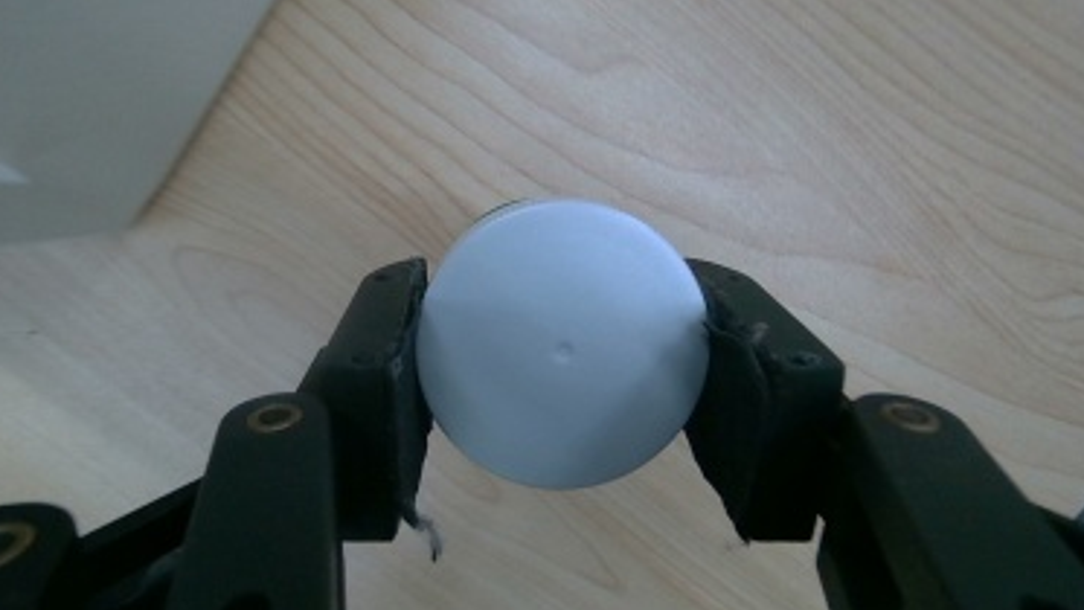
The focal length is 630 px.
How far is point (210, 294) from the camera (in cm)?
19.0
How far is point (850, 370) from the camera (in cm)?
19.1
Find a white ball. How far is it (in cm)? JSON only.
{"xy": [565, 312], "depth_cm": 8.5}
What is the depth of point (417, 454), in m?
0.084
